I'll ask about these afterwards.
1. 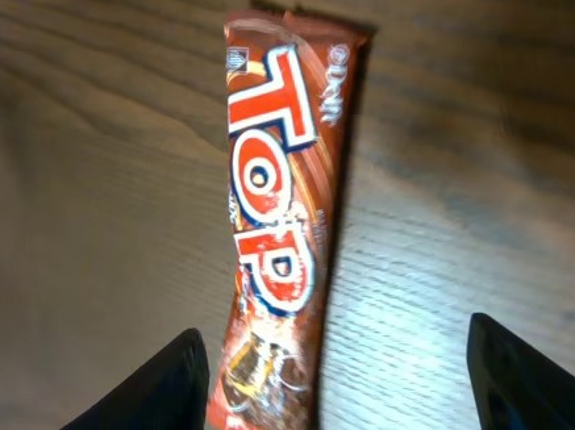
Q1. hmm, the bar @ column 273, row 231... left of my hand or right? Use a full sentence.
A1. To bring the tool in line with the bar @ column 273, row 231, nudge it left.

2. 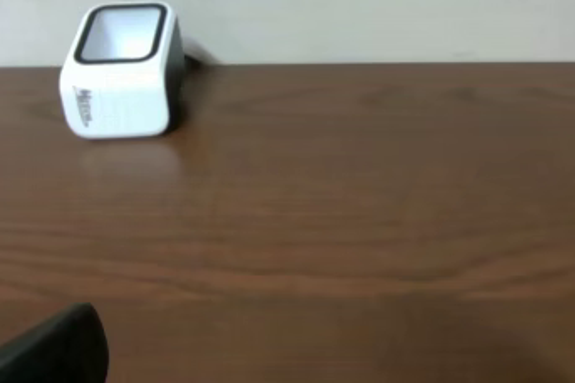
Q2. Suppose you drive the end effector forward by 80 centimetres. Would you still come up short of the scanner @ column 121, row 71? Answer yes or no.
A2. no

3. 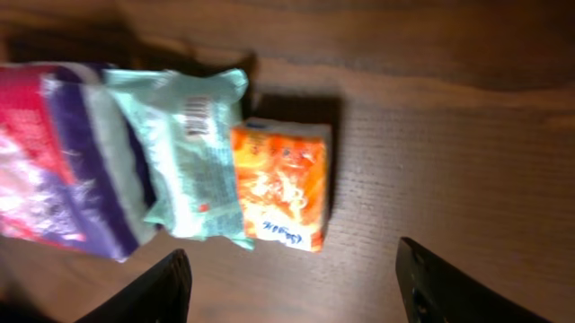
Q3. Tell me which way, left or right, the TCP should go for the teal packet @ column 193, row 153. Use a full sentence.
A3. Relative to the end effector, the teal packet @ column 193, row 153 falls on the left.

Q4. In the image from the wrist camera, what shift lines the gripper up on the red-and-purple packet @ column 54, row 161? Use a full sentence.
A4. To point right at the red-and-purple packet @ column 54, row 161, I need to shift 13.2 centimetres left and 0.2 centimetres up.

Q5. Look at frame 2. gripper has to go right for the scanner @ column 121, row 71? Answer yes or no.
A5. no

